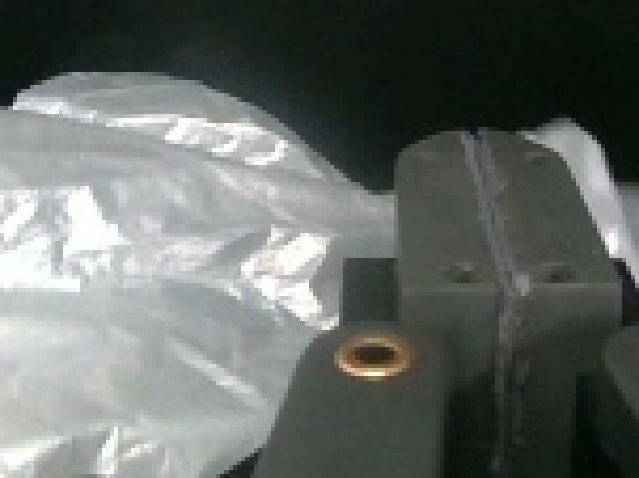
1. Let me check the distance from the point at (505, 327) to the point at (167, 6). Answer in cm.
13.2cm
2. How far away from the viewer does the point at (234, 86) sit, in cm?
20.8cm
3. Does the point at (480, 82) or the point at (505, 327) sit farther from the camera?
the point at (480, 82)
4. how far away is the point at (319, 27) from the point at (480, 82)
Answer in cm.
4.1cm
